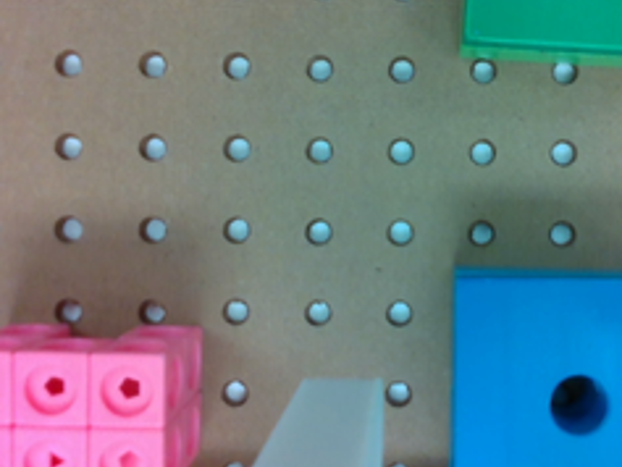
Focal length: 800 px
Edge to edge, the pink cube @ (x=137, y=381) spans 0.9 in.
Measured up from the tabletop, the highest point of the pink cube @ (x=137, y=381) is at 1.5 in.
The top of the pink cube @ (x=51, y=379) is 1.5 in above the tabletop.
